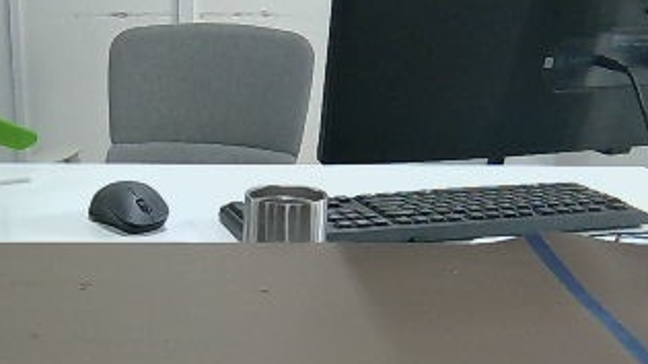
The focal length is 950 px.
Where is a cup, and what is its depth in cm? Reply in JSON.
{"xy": [282, 212], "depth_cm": 64.0}
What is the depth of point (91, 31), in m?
2.413
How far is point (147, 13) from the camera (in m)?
2.407
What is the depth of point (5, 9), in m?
2.382
